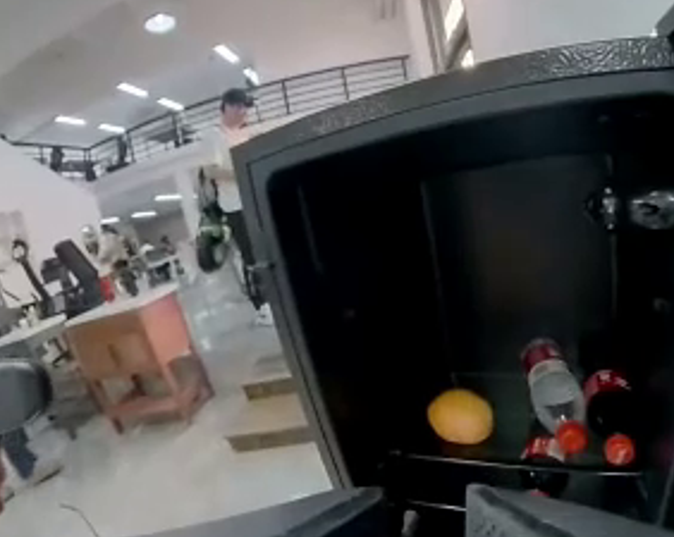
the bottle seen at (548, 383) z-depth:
0.394 meters.
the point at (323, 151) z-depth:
0.280 meters.
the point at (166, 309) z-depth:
2.347 meters.
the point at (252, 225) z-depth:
0.343 meters.
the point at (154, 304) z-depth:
2.207 meters.
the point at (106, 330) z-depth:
2.065 meters.
